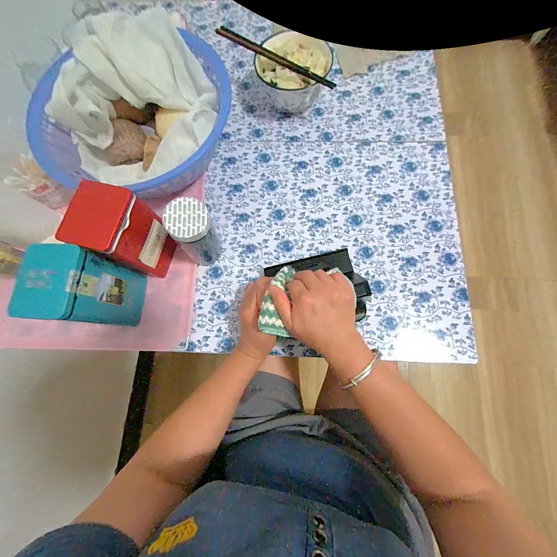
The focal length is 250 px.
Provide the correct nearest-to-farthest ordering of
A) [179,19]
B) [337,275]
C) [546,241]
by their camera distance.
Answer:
[337,275], [179,19], [546,241]

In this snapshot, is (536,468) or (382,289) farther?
(536,468)

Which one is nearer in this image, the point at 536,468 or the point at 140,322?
the point at 140,322

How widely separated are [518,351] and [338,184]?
1.09 metres

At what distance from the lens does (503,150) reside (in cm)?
126.3

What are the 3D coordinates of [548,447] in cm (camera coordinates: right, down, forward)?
(99.0, 62.0, 89.9)

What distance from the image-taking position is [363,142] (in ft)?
1.54

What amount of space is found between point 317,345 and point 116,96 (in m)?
0.52

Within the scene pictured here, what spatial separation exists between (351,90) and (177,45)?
1.094 ft

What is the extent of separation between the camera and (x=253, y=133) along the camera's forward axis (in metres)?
0.49

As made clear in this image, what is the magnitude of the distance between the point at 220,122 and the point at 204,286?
0.26m

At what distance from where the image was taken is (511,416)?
947 mm

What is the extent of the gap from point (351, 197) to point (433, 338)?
27.1 centimetres

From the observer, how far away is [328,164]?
1.517 feet

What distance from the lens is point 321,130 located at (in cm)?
48.3

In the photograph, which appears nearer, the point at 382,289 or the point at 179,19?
the point at 382,289

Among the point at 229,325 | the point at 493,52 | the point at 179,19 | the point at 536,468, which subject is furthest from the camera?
the point at 493,52

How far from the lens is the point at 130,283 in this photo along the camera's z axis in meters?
0.38

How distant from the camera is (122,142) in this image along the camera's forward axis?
1.405 ft

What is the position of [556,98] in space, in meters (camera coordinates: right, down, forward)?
(1.467, -0.950, 1.295)

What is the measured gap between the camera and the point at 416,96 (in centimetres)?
49.5

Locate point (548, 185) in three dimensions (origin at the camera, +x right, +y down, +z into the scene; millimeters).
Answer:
(1279, -443, 1163)

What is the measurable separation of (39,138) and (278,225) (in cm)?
39.9
